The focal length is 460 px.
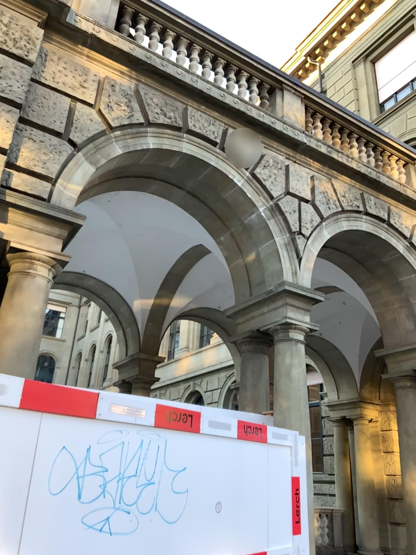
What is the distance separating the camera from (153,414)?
3084 millimetres

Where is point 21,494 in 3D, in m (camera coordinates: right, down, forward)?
(-0.92, 1.10, 2.29)

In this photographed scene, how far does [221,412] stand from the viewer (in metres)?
3.80

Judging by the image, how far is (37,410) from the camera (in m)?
2.42

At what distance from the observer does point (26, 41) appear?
4.33 metres

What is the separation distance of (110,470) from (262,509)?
1.80 metres

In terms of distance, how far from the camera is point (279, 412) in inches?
196

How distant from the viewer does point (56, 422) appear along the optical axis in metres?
2.49

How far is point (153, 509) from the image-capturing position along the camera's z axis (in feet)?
9.67

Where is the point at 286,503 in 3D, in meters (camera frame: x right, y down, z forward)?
(0.73, 2.15, 4.29)

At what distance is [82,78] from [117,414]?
359 cm

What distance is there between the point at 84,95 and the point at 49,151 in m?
0.86

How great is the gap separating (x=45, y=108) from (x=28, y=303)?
74.1 inches

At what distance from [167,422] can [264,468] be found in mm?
1341

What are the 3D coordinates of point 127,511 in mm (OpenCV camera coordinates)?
(-476, 1439, 2766)

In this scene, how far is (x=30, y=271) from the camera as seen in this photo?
156 inches

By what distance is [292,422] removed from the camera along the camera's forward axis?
4945 mm
